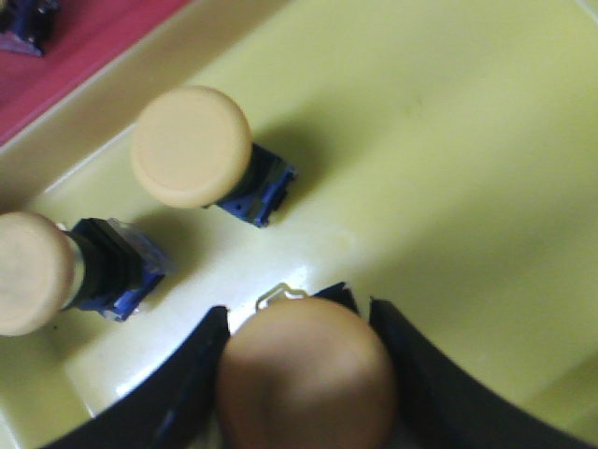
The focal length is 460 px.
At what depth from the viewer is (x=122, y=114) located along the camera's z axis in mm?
223

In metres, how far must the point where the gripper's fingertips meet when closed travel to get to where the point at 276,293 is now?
0.094

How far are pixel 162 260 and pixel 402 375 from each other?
14.8 cm

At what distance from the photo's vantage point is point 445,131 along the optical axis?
207 millimetres

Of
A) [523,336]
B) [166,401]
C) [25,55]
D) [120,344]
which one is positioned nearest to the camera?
[166,401]

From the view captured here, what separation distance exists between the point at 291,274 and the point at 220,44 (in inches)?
4.53

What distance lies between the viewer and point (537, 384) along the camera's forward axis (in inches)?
7.40

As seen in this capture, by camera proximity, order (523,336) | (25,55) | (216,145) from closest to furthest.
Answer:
(216,145)
(523,336)
(25,55)

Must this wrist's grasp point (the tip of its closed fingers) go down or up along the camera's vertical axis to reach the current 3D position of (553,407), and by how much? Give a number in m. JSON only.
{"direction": "down", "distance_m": 0.045}

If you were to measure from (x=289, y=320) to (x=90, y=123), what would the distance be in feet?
0.553

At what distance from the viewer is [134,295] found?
0.630 ft

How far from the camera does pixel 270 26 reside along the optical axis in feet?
0.745

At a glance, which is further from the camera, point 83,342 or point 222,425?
point 83,342

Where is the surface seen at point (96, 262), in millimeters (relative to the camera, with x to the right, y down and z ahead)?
(-73, 18, 170)

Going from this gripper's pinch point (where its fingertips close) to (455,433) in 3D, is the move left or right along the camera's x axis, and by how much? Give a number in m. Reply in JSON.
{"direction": "right", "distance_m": 0.019}

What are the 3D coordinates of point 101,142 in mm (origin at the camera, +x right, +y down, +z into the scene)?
(-96, -35, 229)

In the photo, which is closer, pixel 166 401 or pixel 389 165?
pixel 166 401

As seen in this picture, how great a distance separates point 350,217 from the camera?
0.209 meters

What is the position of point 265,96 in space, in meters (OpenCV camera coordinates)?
(-0.015, -0.057, 0.223)

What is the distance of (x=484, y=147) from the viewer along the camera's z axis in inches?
8.02

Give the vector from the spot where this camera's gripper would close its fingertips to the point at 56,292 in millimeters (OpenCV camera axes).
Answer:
(-78, -7, 29)

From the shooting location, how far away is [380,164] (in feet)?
0.689

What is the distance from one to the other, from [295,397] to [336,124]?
14.9cm

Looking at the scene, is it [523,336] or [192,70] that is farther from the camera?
[192,70]

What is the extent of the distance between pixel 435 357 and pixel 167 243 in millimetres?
162

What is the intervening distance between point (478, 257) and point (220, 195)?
11.9 cm

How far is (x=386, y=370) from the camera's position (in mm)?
90
